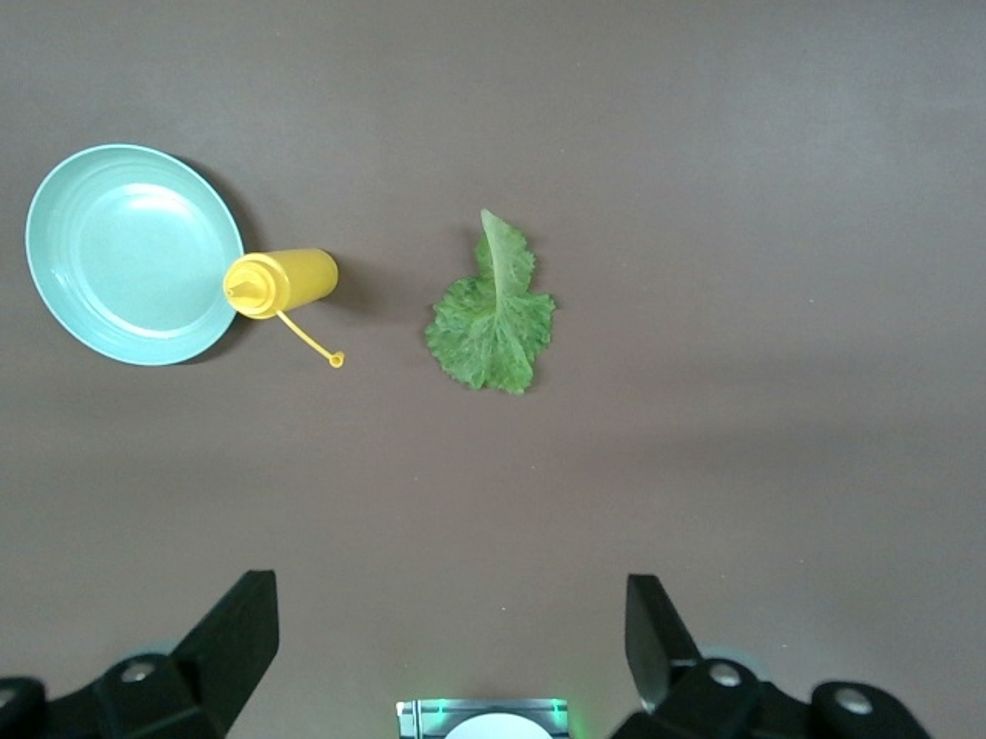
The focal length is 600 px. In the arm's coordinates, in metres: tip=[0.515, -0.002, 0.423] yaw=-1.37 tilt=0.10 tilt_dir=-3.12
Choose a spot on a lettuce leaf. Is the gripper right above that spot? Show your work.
Lettuce leaf: pixel (487, 334)
Spot straight below the gripper: (488, 341)
Gap right in the picture ~ -0.001 m
Gap up in the picture ~ 0.006 m
Picture right, in the arm's axes = (cos(yaw), sin(yaw)) = (cos(-1.37), sin(-1.37)) = (0.199, -0.980)
Picture up, in the arm's axes = (-sin(yaw), cos(yaw)) = (0.980, 0.199)
Move = gap right * picture right + gap up * picture up = -0.001 * (0.199, -0.980) + 0.006 * (0.980, 0.199) = (0.006, 0.002) m
Target = tip + move = (0.515, -0.002) + (0.006, 0.002) = (0.521, 0.000) m
Length of the move = sqrt(0.006**2 + 0.002**2) = 0.006 m
Lined up (within 0.02 m)? 0.006 < 0.02, so yes
